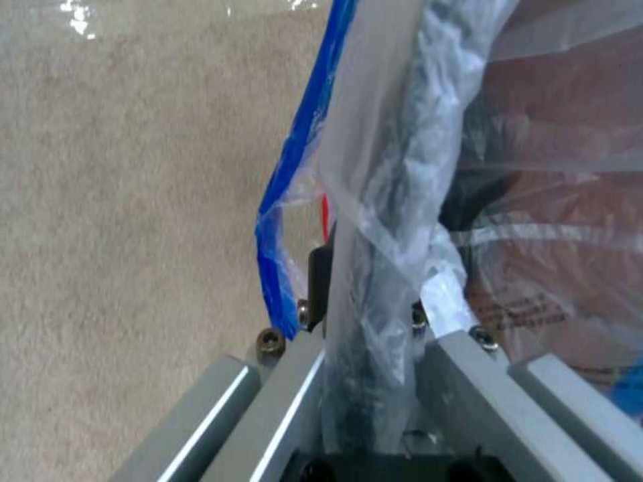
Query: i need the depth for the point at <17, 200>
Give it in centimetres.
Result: Roughly 35.6 centimetres
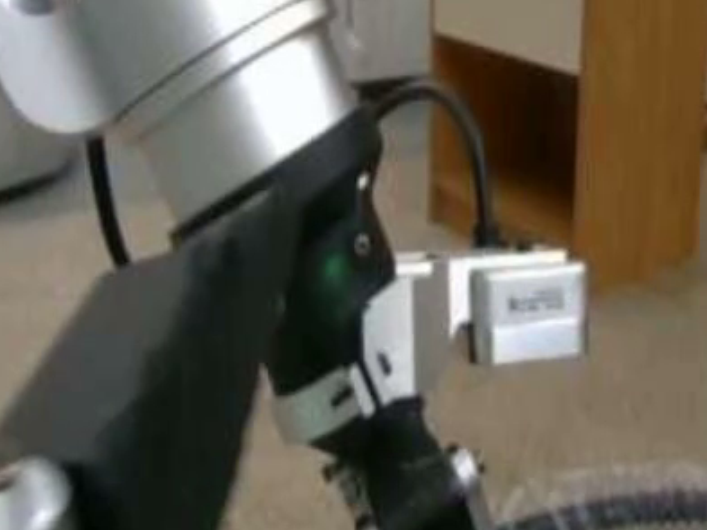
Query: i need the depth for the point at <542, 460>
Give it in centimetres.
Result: Roughly 103.0 centimetres
